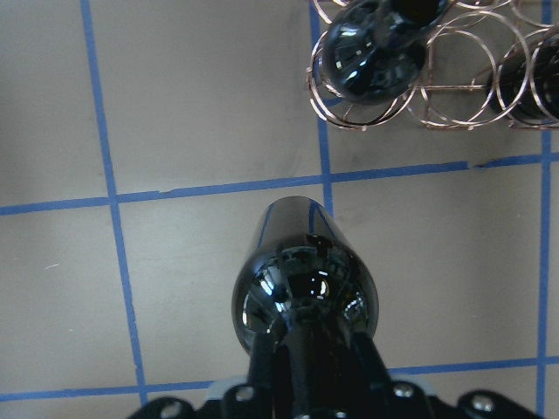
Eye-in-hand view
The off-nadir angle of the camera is 10°.
